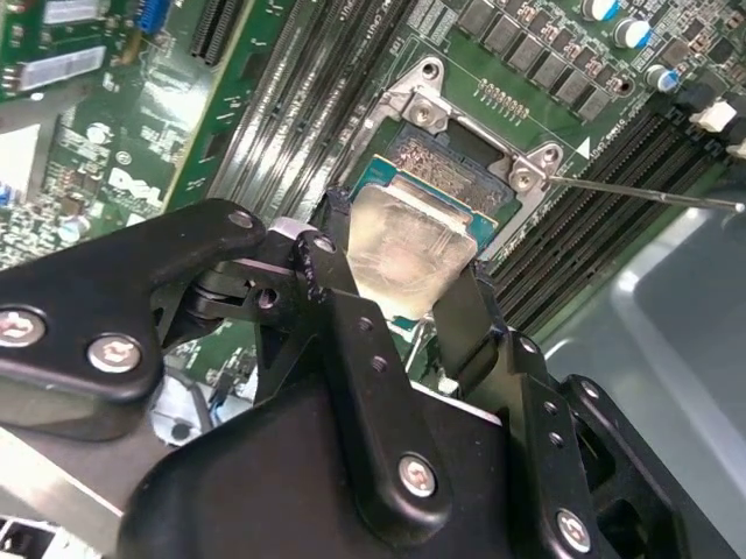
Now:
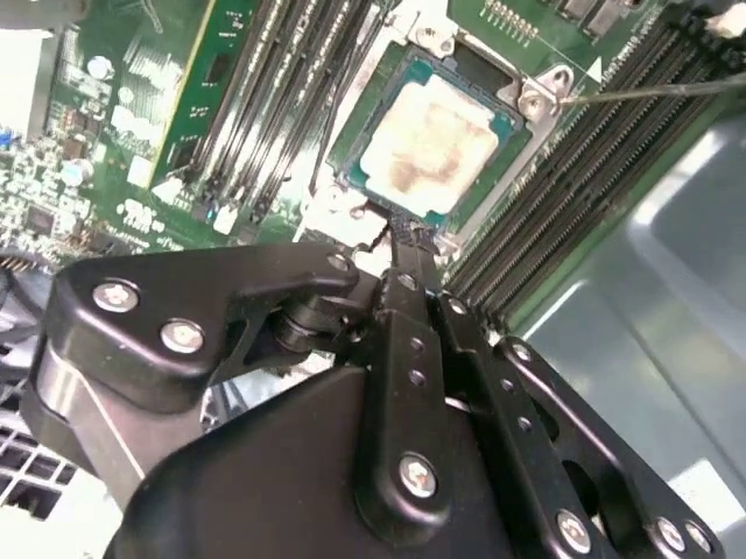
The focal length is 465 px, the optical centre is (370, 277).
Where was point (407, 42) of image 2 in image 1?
[401, 119]
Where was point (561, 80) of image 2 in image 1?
[551, 157]
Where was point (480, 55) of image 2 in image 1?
[473, 132]
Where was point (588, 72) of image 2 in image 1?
[577, 150]
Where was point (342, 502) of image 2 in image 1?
on the gripper
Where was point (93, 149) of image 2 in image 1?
[90, 206]
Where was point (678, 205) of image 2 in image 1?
[661, 276]
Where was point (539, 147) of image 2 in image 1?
[528, 216]
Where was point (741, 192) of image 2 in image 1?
[720, 274]
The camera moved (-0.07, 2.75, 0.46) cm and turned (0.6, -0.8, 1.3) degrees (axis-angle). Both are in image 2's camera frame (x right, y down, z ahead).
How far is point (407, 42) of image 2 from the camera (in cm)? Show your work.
Same point in image 1: (401, 119)
Lens distortion: small
Without the rotation = (401, 119) rotated by (-0.6, 0.8, -1.3) degrees = (404, 124)
Disparity in y = 124 - 42 = 82 px
Pixels from centre = 124 - 277 = -153 px
Depth = (focal length * move down - pixels from centre * move ahead) / disparity = (465 * 2.75 - (-153) * 0.46) / 82 = (1278.75 - (-70.38)) / 82 = 1349.13 / 82 = 16.5 cm
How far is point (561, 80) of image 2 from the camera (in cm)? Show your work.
Same point in image 1: (551, 157)
Lens distortion: small
Without the rotation = (551, 157) rotated by (-0.6, 0.8, -1.3) degrees = (555, 157)
Disparity in y = 157 - 80 = 77 px
Pixels from centre = 157 - 277 = -120 px
Depth = (focal length * move down - pixels from centre * move ahead) / disparity = (465 * 2.75 - (-120) * 0.46) / 77 = (1278.75 - (-55.2)) / 77 = 1333.95 / 77 = 17.3 cm
